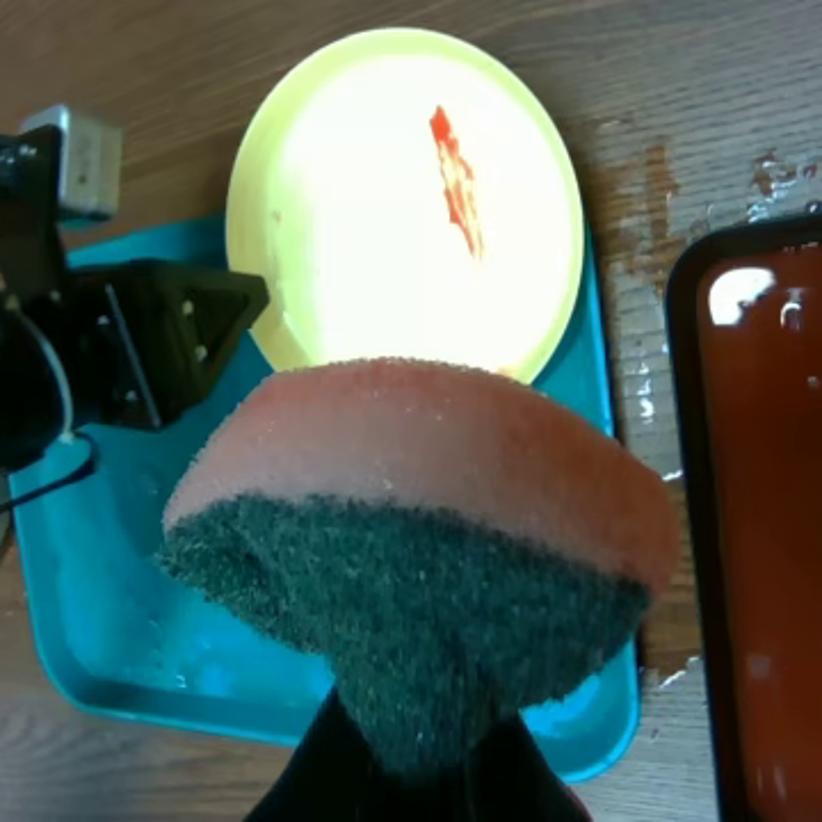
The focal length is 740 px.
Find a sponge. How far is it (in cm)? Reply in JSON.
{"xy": [414, 521], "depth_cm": 6.3}
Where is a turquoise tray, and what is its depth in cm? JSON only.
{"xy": [151, 654], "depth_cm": 48.7}
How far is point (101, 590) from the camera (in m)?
0.502
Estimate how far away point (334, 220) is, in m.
0.377
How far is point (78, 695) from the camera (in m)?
0.506
